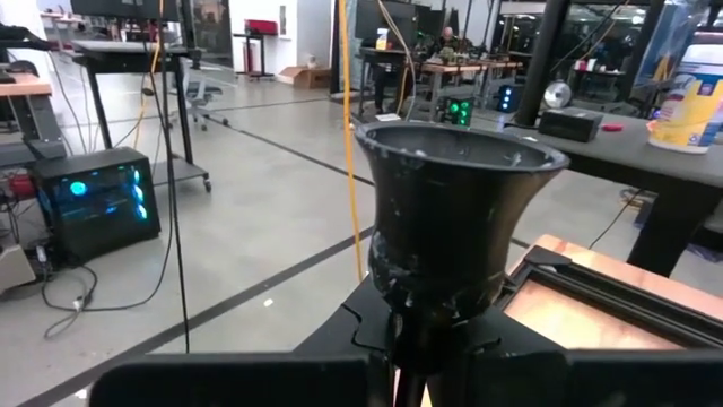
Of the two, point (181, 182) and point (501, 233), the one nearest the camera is point (501, 233).
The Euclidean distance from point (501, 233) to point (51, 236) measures two hundred thirty-five centimetres.
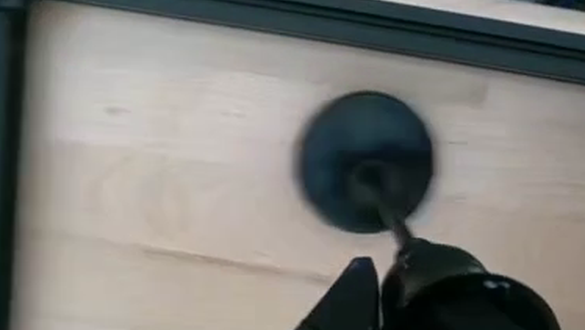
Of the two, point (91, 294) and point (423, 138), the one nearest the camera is point (423, 138).
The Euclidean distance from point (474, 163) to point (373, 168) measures five centimetres.
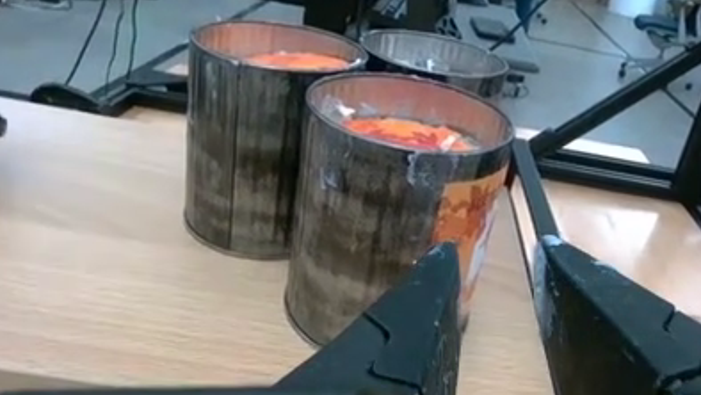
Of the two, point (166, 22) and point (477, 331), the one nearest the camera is point (477, 331).
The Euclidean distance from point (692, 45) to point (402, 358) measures seventy-four centimetres.
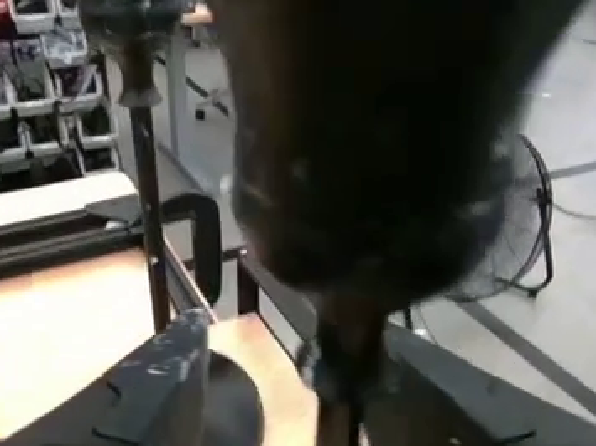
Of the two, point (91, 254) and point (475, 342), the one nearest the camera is point (91, 254).
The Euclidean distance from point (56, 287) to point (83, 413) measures forty-seven centimetres.
